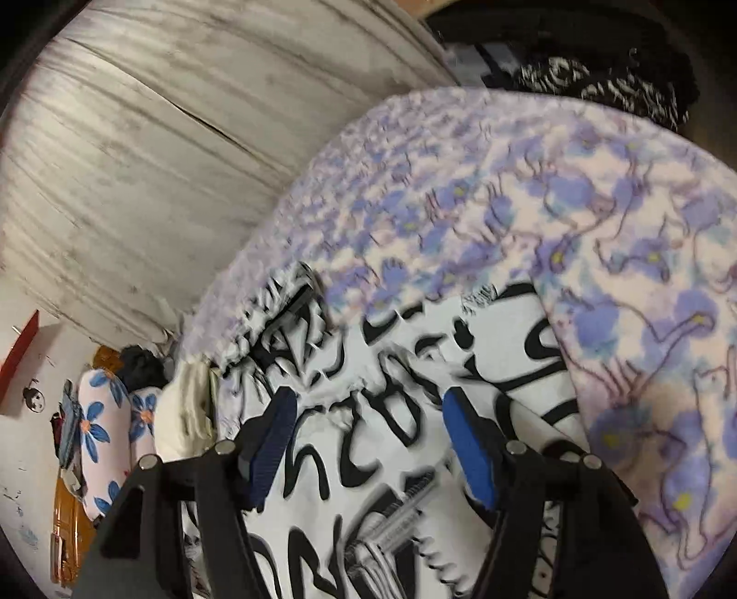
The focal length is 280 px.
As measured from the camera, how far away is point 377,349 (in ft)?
0.98

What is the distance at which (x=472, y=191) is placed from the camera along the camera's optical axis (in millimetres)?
320

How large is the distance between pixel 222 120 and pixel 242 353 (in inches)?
41.05

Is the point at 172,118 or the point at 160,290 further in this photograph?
the point at 160,290

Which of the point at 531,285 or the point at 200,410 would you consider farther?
the point at 200,410

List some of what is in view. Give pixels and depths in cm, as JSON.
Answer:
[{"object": "blanket", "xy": [599, 231], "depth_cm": 17.9}]

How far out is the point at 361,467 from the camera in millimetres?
230

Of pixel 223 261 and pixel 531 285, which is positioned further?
pixel 223 261

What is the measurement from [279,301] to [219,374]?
0.32 meters

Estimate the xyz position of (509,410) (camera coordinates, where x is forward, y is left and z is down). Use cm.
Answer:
(16.1, -9.2, 6.2)

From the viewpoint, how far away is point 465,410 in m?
0.10

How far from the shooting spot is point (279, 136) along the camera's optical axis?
3.246ft

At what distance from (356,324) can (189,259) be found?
49.89 inches

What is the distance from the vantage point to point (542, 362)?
0.544 ft

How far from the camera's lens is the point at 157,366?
1.12 metres

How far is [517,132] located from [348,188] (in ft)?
1.27

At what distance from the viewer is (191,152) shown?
0.91 metres

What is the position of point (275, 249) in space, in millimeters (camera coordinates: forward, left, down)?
(729, 256, -180)
